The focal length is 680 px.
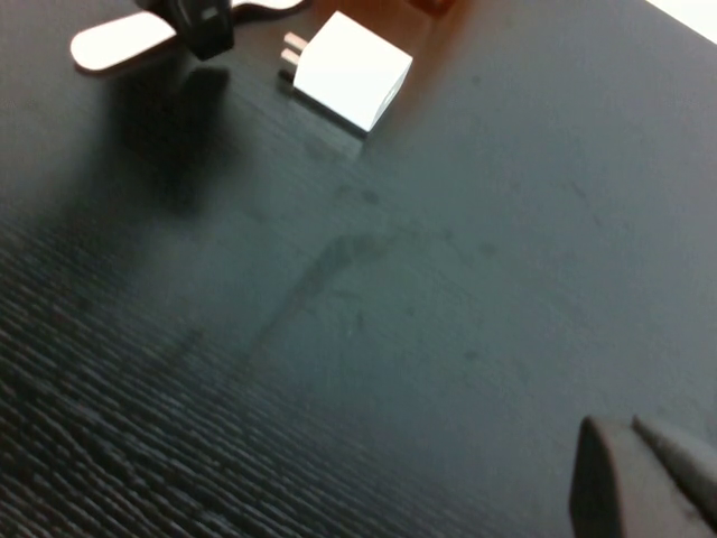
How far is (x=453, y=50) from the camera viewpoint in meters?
0.466

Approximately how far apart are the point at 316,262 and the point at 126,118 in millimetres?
129

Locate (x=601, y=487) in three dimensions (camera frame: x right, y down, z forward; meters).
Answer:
(0.036, 0.030, 0.102)

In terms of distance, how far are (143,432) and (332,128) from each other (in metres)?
0.205

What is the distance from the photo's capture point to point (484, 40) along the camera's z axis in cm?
47.9

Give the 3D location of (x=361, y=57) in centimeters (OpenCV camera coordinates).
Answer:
(0.3, -13.2, 39.7)

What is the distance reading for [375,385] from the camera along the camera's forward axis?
0.339 meters

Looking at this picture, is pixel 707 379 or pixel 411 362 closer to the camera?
pixel 411 362

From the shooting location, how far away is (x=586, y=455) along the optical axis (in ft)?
0.367

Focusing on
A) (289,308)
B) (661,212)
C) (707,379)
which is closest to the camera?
(289,308)

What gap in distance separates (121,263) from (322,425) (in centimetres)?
12.4

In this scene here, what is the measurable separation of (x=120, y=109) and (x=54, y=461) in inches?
7.42

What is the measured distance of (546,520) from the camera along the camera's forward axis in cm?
33.4

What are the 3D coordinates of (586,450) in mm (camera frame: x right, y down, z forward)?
(38, 27, 112)

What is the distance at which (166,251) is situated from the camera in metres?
0.340

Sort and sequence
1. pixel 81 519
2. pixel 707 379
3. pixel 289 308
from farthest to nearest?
pixel 707 379 → pixel 289 308 → pixel 81 519

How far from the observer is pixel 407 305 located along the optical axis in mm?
365

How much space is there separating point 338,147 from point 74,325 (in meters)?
0.178

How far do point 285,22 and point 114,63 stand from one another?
0.369 ft

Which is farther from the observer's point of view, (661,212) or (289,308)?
(661,212)

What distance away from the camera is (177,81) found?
1.277ft

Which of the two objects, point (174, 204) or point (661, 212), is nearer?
point (174, 204)

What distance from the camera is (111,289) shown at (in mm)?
324
